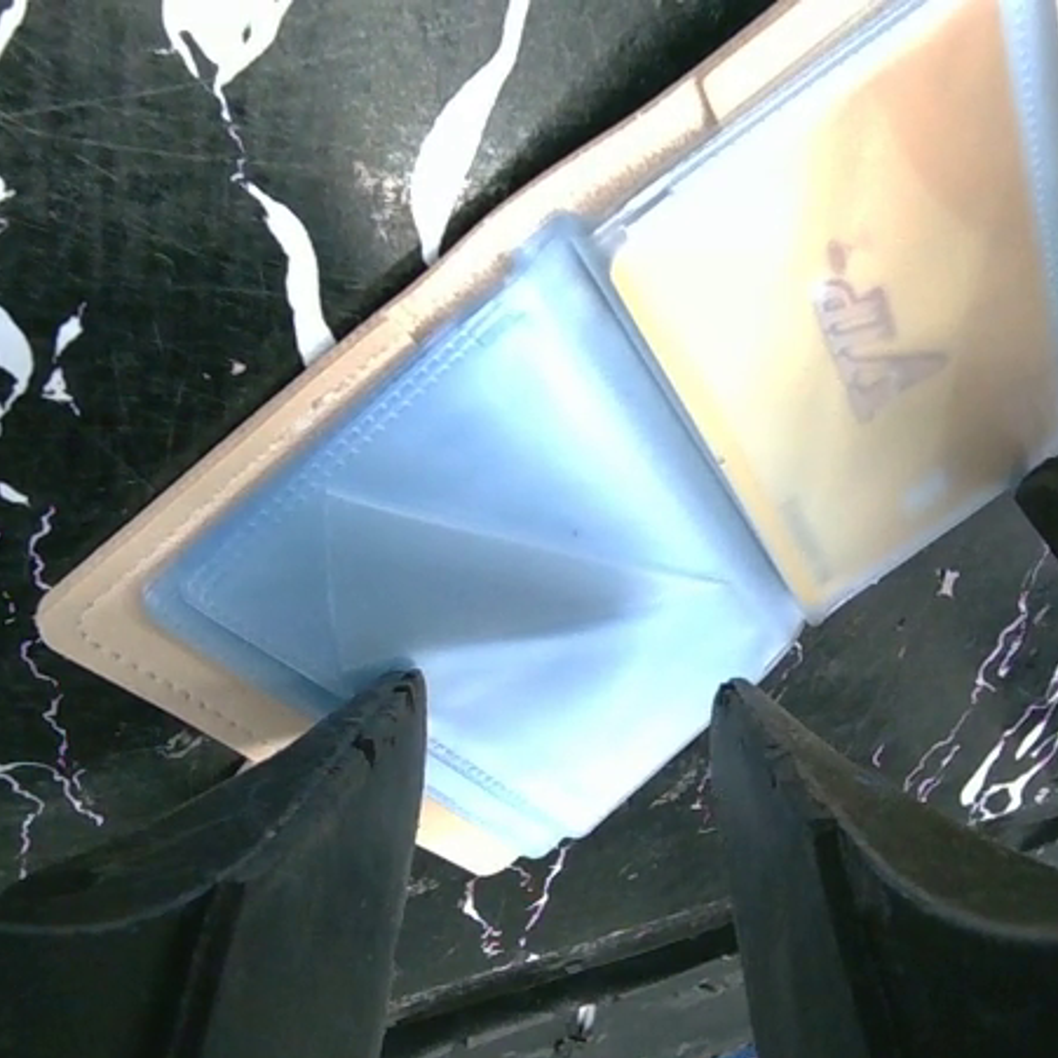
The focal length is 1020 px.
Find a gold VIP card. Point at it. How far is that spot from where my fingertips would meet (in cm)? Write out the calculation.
Where the fingertips would meet: at (561, 693), depth ≈ 14.9 cm
Gold VIP card: at (826, 263), depth ≈ 13.5 cm
Ahead = object depth − fingertip depth = 13.5 − 14.9 = -1.4 cm
Right of the fingertips ≈ 3.6 cm
Down from the fingertips ≈ -5.9 cm
Straight-line distance = √(ahead² + right² + down²) = √((-1.4)² + 3.6² + (-5.9)²) = 7.1 cm
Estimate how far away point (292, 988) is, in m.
0.082
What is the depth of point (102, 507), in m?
0.119
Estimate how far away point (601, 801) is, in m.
0.190
